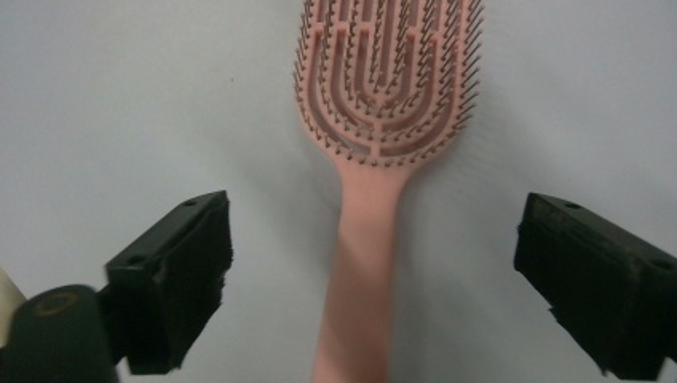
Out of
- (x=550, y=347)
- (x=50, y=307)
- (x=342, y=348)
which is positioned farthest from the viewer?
(x=550, y=347)

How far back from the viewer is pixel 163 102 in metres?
0.153

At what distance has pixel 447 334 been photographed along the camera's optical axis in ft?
0.474

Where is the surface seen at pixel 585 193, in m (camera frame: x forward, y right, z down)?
(0.146, 0.105, 0.001)

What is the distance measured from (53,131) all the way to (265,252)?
0.361 feet

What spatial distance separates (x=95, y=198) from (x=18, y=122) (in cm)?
5.0

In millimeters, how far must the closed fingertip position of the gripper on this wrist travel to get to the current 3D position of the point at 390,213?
19

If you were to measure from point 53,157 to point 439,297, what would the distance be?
180 millimetres

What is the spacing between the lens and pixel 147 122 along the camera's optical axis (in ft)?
0.502

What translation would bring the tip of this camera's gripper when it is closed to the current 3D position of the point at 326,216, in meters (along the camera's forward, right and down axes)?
(0.036, -0.014, 0.004)

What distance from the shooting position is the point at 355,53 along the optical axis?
140mm

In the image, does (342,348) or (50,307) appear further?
(342,348)

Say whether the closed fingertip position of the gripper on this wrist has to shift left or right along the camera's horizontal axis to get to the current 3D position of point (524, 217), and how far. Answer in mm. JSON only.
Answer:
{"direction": "right", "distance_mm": 39}

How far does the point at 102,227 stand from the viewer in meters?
0.151

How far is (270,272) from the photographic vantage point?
14.8cm

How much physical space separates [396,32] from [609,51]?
94 mm

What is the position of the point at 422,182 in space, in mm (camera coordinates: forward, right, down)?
(148, 36, -4)

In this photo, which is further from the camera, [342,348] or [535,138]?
[535,138]

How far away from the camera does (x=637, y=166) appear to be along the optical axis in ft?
0.478

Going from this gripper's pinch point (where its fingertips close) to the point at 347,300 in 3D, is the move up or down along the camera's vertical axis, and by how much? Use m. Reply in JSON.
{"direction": "down", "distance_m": 0.033}

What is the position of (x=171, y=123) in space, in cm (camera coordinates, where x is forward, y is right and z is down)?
(15.3, -7.3, -3.0)

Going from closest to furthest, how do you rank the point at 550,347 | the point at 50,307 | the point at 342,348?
the point at 50,307 < the point at 342,348 < the point at 550,347

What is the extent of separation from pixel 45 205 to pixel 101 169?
2.9 cm

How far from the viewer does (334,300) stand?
0.125 m

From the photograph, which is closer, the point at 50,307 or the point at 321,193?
the point at 50,307

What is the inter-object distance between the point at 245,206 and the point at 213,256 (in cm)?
6.8

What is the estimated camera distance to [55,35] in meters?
0.156
